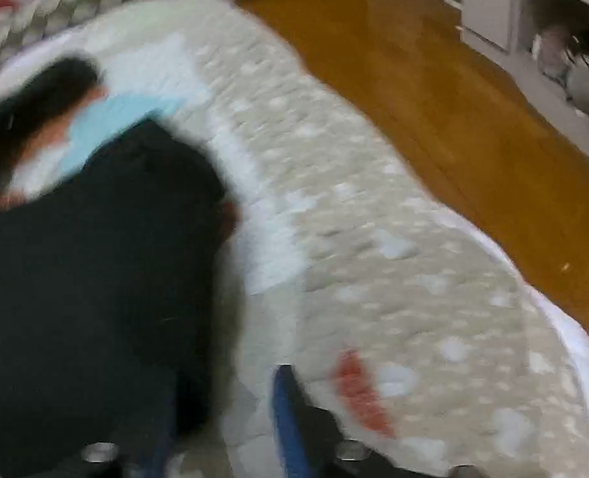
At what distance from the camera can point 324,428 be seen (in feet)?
0.28

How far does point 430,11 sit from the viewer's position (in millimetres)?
1637

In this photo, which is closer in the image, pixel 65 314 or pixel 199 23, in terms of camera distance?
pixel 65 314

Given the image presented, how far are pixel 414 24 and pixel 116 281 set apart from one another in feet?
6.03

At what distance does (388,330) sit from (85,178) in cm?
16.7

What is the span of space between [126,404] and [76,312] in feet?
0.15

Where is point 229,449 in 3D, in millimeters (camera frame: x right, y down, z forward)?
(-20, 72, 119)

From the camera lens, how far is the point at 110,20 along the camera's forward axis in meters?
0.46

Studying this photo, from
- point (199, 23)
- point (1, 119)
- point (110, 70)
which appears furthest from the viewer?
point (199, 23)

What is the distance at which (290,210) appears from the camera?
18.8 centimetres

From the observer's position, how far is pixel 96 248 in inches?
6.02

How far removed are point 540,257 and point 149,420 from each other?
0.90 metres

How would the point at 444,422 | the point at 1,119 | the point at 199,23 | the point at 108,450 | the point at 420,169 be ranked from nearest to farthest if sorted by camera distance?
the point at 108,450 < the point at 444,422 < the point at 1,119 < the point at 199,23 < the point at 420,169

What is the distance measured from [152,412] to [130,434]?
0.037 ft

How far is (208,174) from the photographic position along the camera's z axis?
0.604 ft

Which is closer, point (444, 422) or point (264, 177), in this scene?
point (444, 422)

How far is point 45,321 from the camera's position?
138 mm

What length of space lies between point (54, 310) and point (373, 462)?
13.7cm

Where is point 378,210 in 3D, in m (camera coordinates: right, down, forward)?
(0.041, -0.014, 0.190)

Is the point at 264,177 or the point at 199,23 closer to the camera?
the point at 264,177

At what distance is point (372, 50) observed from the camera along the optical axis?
4.593 ft

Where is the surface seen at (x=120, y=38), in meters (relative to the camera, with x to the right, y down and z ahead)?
(-0.190, -0.244, 0.384)

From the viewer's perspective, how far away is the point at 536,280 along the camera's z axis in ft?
2.38
